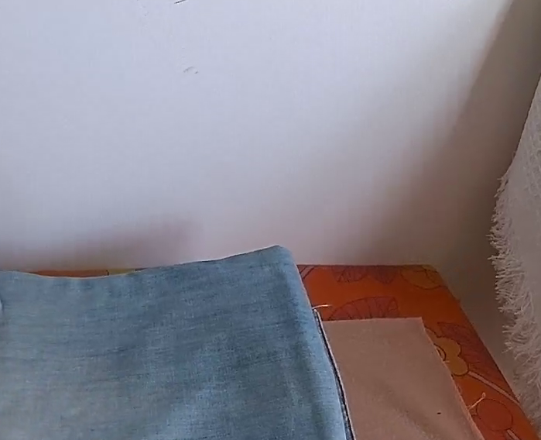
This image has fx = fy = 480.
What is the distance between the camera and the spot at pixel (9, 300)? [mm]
291 mm
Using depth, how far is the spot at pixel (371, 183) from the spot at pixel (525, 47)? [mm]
200 mm
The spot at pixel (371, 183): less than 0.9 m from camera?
yep
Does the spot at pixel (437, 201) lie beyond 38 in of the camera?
nope
